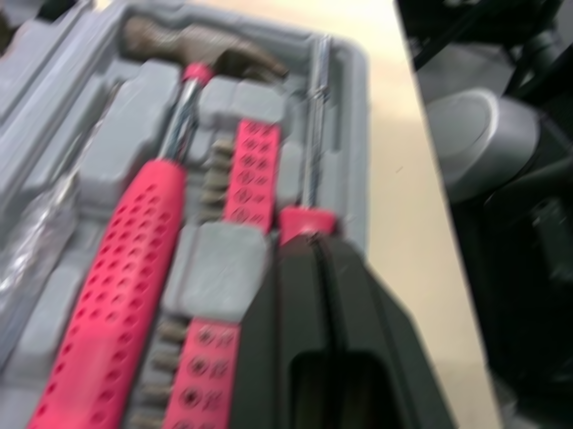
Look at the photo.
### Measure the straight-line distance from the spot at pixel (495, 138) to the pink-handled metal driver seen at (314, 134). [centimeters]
They're about 17.7 centimetres apart.

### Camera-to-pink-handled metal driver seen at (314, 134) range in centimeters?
The depth is 13.6 centimetres.

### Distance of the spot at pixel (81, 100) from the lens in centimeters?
Looks like 12.8 centimetres.

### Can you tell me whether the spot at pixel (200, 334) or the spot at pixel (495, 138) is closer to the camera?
The spot at pixel (200, 334).

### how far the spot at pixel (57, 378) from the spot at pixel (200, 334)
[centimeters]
~3.6 centimetres

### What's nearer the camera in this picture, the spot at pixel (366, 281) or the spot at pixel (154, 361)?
It's the spot at pixel (366, 281).

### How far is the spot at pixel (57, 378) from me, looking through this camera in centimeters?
About 8.8 centimetres from the camera.

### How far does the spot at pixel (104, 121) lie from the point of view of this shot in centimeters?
Approximately 12.0 centimetres.

